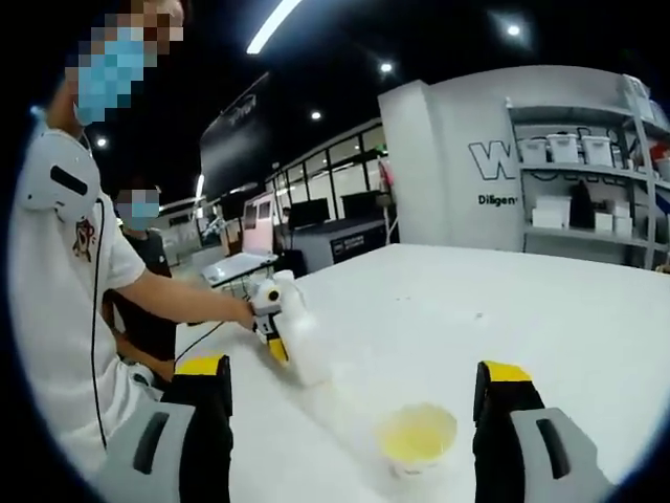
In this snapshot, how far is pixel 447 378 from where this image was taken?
296 mm

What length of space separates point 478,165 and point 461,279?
2381 mm

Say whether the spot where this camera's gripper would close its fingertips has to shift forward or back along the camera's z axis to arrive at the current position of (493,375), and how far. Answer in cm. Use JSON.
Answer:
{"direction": "back", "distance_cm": 5.2}

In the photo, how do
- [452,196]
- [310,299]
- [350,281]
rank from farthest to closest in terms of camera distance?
1. [452,196]
2. [350,281]
3. [310,299]

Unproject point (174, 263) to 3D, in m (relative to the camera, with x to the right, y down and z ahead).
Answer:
(-4.033, 0.039, 3.967)

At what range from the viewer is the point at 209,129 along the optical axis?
75.8 cm

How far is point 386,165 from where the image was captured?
9.946 feet

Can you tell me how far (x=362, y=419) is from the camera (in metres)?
0.253

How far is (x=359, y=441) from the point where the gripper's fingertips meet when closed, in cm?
19.7

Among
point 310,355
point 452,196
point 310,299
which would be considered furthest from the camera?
point 452,196

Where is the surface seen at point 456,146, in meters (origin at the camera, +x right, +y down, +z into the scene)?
(1.415, -1.508, 2.354)

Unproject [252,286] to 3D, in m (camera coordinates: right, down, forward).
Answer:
(-0.202, 0.052, 0.436)

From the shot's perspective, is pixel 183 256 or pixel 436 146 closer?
pixel 436 146

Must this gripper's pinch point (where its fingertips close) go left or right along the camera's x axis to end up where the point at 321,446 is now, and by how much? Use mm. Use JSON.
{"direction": "left", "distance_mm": 46}

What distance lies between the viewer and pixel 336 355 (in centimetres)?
41.0

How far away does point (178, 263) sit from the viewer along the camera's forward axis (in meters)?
4.028

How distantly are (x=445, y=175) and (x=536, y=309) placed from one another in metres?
2.609

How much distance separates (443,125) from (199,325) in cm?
324.6

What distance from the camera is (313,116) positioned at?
11.445 feet

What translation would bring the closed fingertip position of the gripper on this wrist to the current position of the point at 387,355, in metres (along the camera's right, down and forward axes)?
(0.063, 0.121, 0.259)

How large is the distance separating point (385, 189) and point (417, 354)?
2946 millimetres

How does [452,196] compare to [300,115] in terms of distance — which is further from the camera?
[300,115]

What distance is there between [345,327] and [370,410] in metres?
0.253

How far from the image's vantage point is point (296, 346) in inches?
12.47

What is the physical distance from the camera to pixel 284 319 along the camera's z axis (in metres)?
0.325

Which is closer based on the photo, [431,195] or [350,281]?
[350,281]

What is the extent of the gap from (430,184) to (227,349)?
9.104ft
